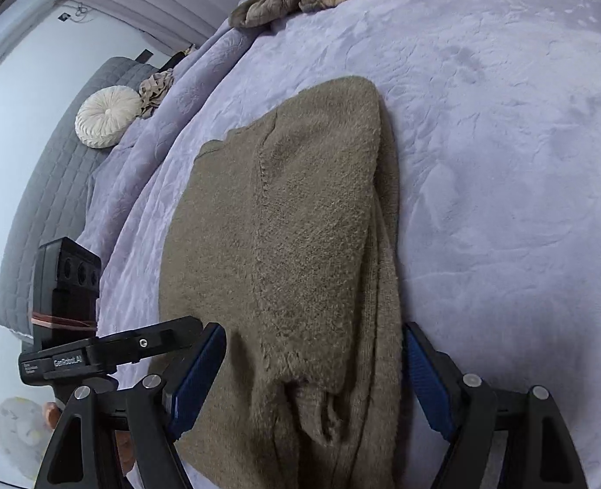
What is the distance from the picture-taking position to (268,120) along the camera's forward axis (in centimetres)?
18.7

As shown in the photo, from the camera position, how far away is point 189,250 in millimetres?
189

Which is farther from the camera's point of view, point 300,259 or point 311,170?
point 311,170

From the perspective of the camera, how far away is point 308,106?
0.519ft

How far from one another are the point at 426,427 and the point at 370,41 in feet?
0.892

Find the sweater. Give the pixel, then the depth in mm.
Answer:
(300,242), 109 mm

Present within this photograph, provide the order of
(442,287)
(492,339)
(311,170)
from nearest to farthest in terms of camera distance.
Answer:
(492,339)
(442,287)
(311,170)

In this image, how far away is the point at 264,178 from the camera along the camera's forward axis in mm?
145

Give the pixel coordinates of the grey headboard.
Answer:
(44, 186)

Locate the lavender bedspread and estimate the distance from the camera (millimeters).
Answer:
(513, 156), 94 millimeters

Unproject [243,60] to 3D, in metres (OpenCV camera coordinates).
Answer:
(-0.111, -0.348, 0.410)

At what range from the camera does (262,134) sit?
18.1 centimetres

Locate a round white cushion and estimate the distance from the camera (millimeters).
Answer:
(107, 117), 923 millimeters

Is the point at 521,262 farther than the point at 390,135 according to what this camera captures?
No

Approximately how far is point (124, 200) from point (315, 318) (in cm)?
55.7

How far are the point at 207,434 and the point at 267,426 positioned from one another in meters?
0.061

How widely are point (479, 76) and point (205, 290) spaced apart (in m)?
0.220

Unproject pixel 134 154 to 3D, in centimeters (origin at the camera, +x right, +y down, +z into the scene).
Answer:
(-35.9, -19.7, 47.3)

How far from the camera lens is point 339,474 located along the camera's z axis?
81mm

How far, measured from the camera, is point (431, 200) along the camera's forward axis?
12.0cm

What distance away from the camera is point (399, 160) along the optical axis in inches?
5.47
